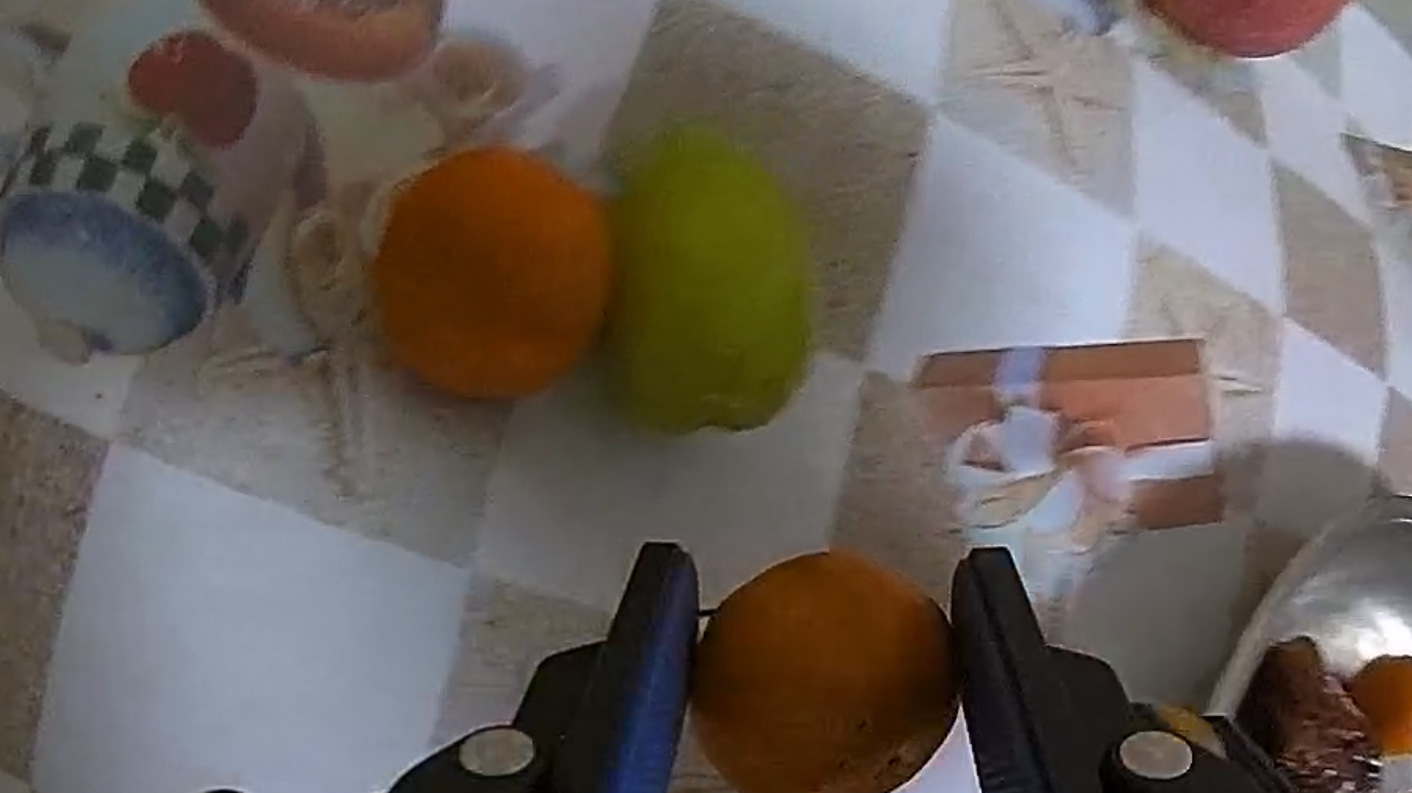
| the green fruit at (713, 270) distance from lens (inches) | 5.9 |
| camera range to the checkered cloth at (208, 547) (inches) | 5.2 |
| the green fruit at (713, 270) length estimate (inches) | 1.9 |
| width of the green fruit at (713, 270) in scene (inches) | 1.3 |
